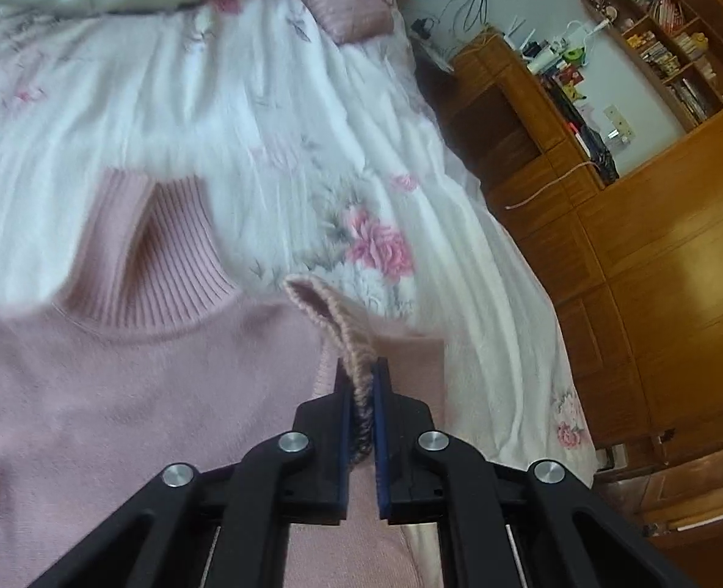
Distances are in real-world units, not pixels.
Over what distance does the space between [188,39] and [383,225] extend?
435 mm

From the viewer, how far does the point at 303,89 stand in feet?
1.918

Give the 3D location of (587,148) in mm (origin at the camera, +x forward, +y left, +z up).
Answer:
(1448, -1076, 673)

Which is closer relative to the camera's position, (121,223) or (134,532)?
(134,532)

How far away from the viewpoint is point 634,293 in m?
1.315

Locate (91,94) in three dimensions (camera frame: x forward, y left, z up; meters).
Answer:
(0.313, 0.323, 0.231)

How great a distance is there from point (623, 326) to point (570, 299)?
29.9 cm

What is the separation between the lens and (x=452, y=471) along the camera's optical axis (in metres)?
0.069

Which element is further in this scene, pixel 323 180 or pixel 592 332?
pixel 592 332

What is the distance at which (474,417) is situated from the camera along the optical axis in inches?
19.61

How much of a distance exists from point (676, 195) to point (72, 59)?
1.889m

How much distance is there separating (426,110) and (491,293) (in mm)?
582

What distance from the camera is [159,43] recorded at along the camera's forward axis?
0.407 metres

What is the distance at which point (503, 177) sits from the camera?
1848 mm

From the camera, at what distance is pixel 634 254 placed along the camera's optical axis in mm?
1306

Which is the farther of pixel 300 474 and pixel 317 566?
pixel 317 566

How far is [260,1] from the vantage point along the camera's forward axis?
58.4cm
